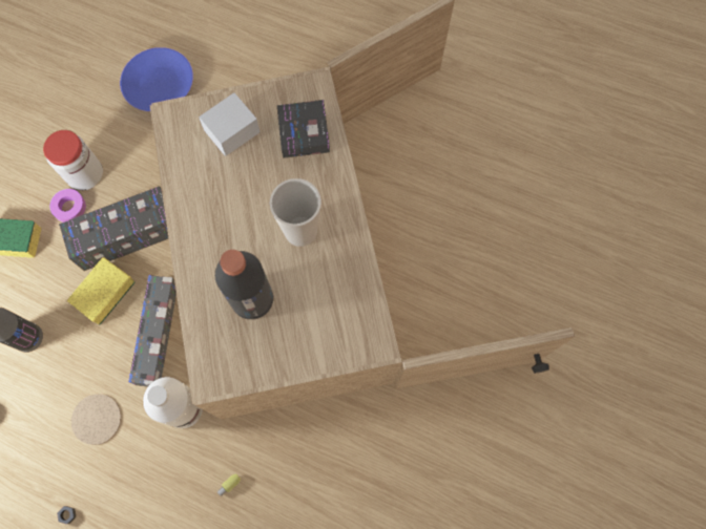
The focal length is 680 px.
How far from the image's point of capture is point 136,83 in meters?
1.353

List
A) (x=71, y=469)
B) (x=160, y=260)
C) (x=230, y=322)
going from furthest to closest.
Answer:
(x=160, y=260), (x=71, y=469), (x=230, y=322)

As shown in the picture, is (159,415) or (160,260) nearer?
(159,415)

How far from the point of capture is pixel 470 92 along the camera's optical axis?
1.351 metres

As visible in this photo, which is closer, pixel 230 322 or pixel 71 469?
pixel 230 322

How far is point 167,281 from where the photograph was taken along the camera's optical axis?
1185 millimetres

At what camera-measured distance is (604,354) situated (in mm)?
1193

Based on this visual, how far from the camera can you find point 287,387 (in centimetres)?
98.1

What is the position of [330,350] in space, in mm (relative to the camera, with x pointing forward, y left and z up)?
(983, 33, -123)

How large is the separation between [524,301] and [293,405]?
442 millimetres

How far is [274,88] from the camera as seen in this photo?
3.667 feet

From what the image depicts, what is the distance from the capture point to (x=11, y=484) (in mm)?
1119

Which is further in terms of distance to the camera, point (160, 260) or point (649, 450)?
point (160, 260)

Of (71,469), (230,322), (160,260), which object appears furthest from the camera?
(160,260)

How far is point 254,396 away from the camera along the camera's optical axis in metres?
0.992

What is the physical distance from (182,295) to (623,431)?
2.453 feet

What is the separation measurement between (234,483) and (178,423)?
13.8 cm

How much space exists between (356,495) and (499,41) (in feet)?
2.993

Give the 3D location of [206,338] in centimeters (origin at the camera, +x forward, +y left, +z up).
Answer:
(98.8, 21.4, -10.8)

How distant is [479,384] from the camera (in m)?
1.175

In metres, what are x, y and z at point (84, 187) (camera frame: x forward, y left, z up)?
(1.271, 0.511, 0.147)

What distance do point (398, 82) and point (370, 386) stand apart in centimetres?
57.7

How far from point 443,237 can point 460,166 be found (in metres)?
0.148
